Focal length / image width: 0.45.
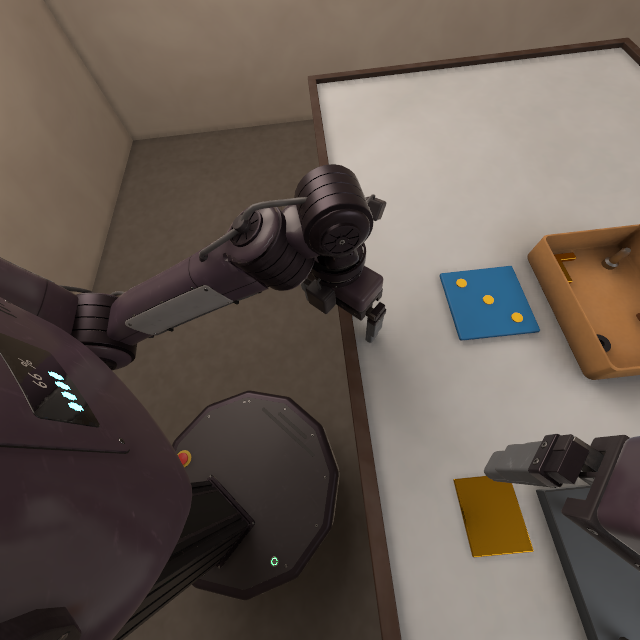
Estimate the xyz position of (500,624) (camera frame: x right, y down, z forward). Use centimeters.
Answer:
(19.2, 32.3, 32.4)

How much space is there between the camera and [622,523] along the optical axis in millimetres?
121

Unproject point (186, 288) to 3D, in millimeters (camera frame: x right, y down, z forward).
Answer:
(-144, -34, 328)

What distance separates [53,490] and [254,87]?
2.22 meters

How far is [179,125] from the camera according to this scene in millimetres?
1941

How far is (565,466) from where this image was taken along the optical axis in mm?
153

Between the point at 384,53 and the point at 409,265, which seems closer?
the point at 409,265

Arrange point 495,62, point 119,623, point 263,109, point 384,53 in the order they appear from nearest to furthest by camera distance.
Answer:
point 119,623, point 495,62, point 384,53, point 263,109

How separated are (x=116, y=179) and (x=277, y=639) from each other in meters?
2.25

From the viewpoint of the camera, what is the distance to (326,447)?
2.929 feet

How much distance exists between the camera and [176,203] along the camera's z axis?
172.5 cm

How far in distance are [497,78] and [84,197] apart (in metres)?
1.78

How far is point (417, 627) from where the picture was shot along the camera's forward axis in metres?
0.33

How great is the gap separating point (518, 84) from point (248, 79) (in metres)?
1.58

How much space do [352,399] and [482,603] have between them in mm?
255

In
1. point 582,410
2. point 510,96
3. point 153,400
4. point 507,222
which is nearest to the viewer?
point 582,410

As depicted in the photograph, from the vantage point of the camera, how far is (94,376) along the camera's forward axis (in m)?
0.22

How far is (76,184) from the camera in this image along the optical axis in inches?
58.04

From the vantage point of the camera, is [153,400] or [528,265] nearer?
[528,265]

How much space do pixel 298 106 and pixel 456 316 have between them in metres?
1.98

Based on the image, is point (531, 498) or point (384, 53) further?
point (384, 53)

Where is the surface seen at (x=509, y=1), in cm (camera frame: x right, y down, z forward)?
(96.1, -161.5, 154.7)

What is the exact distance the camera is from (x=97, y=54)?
5.208 feet
